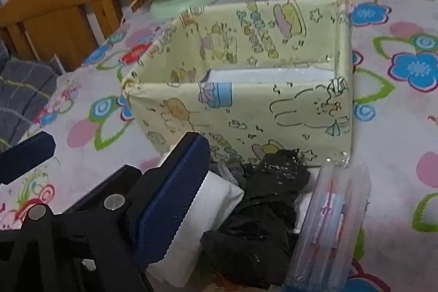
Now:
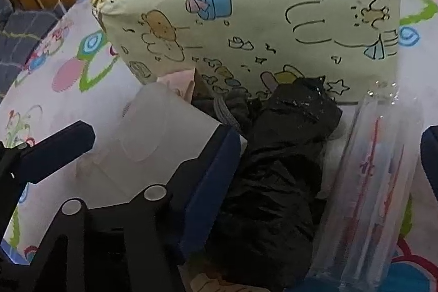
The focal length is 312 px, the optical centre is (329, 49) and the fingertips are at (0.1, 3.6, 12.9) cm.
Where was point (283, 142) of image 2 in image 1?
[269, 192]
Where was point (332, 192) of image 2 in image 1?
[303, 227]
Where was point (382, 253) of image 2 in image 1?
[338, 267]
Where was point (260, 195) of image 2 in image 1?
[254, 225]
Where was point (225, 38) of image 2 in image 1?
[226, 120]
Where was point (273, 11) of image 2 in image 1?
[260, 105]
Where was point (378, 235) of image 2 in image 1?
[334, 255]
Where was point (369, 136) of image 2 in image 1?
[326, 189]
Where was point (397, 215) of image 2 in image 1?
[348, 242]
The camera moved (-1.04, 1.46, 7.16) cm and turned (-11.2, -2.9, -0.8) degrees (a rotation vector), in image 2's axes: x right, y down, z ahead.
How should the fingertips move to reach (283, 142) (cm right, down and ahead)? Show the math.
Same point in image 1: (269, 192)
Lens distortion: too large to triangulate
Estimated depth ≈ 13.7 cm
Right of the camera = (x - centre x) · depth / focal length = (283 - 329) · 13.7 / 312 = -2.0 cm
Down from the camera = (y - centre y) · depth / focal length = (142 - 49) · 13.7 / 312 = 4.1 cm
Offset = (right, down, depth) - fingertips = (-2.0, 4.1, 13.7) - (0.1, 3.6, 12.9) = (-2.1, 0.5, 0.8) cm
Between the fingers? maybe
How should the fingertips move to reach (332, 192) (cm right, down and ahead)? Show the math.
Same point in image 1: (303, 227)
Lens distortion: too large to triangulate
Estimated depth ≈ 13.2 cm
Right of the camera ≈ 0.2 cm
Down from the camera ≈ 6.5 cm
Offset = (right, down, depth) - fingertips = (0.2, 6.5, 13.2) - (0.1, 3.6, 12.9) = (0.1, 2.9, 0.3) cm
Between the fingers? no
